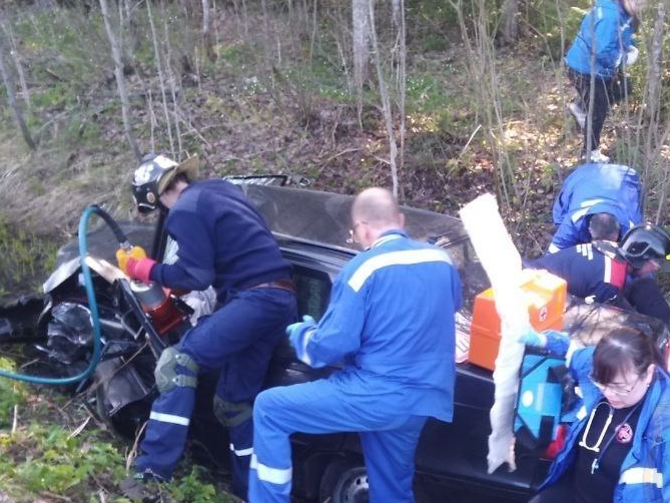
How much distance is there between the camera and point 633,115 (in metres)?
8.44

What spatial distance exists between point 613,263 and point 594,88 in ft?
8.55

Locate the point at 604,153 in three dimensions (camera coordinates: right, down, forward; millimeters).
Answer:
(2362, -859, 7732)

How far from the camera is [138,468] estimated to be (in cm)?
476

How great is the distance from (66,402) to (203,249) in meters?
1.52

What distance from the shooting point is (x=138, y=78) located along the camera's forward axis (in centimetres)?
1117

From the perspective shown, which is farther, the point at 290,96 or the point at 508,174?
the point at 290,96

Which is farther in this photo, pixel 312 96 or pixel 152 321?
pixel 312 96

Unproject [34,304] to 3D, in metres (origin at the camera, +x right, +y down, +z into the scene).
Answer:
(-2.03, 0.37, 6.36)

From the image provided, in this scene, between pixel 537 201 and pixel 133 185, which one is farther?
pixel 537 201

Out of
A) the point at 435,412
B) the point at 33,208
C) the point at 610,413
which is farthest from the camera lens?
the point at 33,208

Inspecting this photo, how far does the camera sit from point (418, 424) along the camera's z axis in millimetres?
4028

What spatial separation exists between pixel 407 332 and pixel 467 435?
673 mm

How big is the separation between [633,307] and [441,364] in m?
1.72

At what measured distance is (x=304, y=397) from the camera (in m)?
4.03

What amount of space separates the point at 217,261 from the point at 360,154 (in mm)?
4621

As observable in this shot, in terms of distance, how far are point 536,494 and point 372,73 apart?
7093 mm

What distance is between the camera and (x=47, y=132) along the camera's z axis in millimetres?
10587

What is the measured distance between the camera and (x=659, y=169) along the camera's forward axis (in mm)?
6748

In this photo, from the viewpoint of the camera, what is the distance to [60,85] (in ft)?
37.6

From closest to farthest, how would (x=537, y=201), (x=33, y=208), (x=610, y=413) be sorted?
(x=610, y=413) < (x=537, y=201) < (x=33, y=208)

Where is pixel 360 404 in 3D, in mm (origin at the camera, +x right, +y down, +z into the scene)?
(112, 676, 3937)

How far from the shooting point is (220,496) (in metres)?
4.81
